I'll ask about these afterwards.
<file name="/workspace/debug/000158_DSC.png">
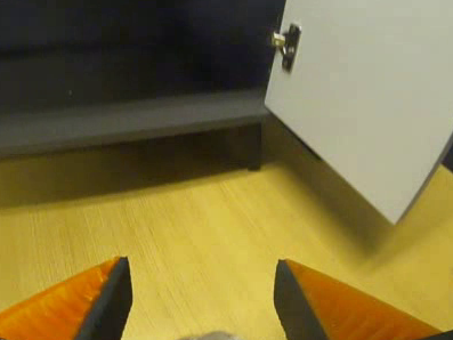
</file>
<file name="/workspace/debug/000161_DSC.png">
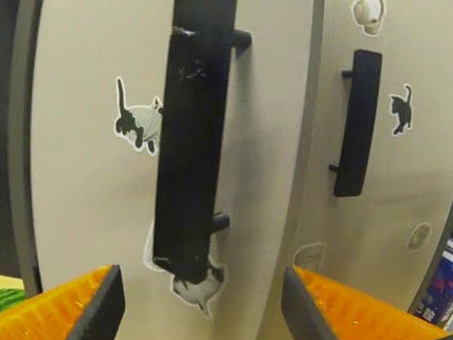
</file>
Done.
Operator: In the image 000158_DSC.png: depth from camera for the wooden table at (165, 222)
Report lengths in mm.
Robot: 397
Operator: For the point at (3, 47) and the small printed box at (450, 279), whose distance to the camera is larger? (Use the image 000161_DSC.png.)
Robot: point at (3, 47)
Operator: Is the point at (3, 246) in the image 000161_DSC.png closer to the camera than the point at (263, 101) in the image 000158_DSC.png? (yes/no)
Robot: no
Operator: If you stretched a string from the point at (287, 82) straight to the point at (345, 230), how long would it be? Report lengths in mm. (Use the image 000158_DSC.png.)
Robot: 209
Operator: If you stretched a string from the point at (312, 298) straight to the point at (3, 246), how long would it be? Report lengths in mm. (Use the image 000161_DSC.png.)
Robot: 763
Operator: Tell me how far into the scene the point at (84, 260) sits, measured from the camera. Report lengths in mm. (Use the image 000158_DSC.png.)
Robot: 342
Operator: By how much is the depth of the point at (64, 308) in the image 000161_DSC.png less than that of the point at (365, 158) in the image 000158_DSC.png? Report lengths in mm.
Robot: 193
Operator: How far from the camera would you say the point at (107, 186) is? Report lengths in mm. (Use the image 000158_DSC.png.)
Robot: 424
